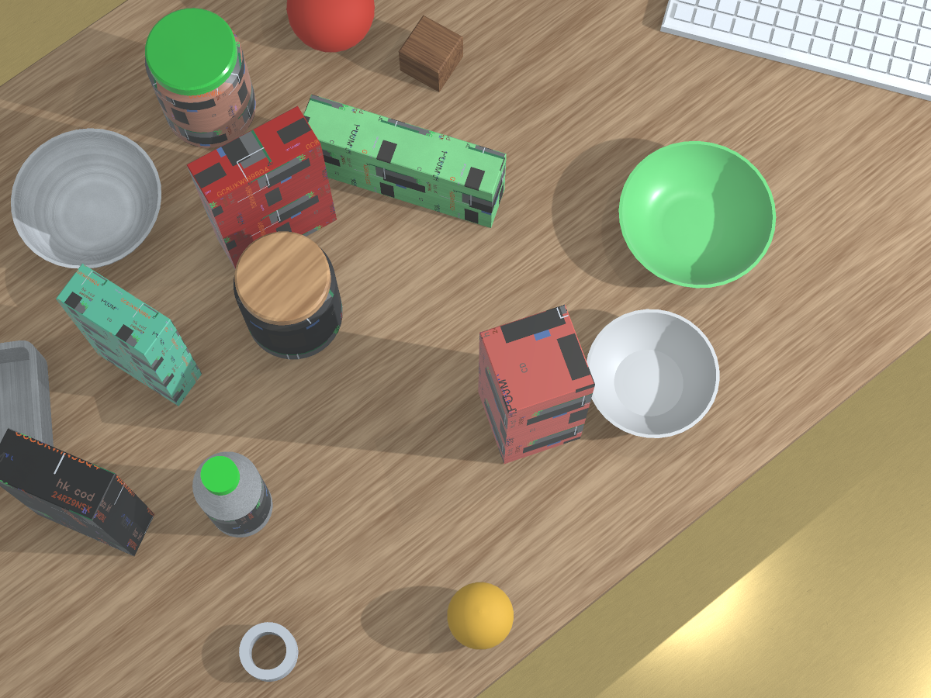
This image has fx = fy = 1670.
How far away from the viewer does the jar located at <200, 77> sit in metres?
1.45
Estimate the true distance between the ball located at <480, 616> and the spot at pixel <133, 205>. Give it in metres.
0.50
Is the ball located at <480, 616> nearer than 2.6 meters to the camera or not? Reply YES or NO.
YES.
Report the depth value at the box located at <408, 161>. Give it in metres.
1.47
